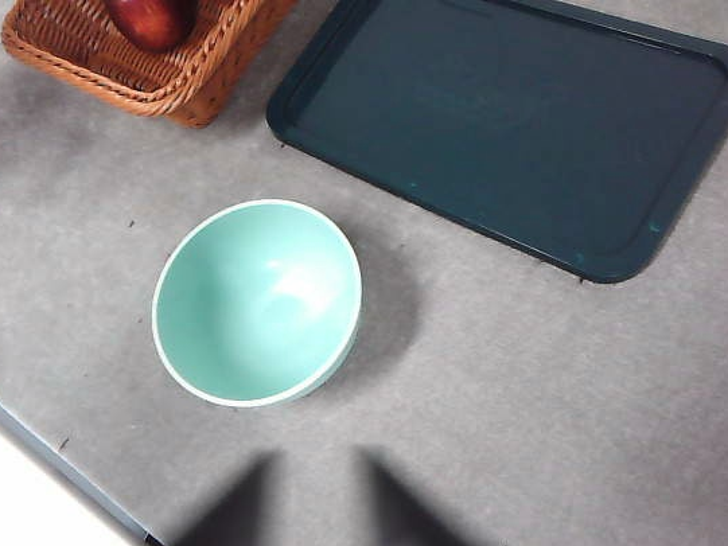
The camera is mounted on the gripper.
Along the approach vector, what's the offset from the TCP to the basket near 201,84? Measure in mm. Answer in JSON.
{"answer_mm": 311}
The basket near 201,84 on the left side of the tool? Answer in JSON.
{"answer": true}
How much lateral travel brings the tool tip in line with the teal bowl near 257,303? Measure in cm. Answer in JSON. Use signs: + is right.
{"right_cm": -3.6}
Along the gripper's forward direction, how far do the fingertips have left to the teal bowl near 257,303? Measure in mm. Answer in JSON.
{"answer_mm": 256}
